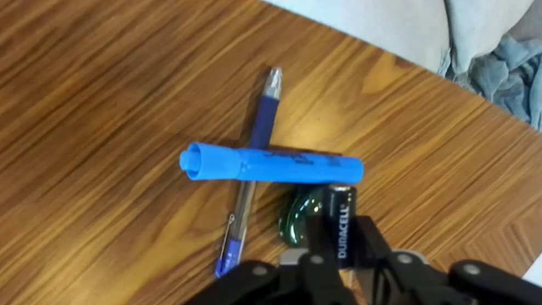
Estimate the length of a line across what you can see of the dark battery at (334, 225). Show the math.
Real size ≈ 1.1 cm
Edges: (324, 225), (351, 226)
Size in the image = √((351 - 324)² + (226 - 225)²) = 27 px
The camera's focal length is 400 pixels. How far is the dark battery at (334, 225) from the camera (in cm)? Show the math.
Depth = focal length · real size / size in the image = 400 · 1.1 / 27 = 16.3 cm
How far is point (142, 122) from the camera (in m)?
0.209
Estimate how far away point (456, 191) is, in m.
0.341
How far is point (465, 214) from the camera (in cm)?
35.6
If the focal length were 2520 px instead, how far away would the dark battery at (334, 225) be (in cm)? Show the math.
Depth = focal length · real size / size in the image = 2520 · 1.1 / 27 = 102.7 cm
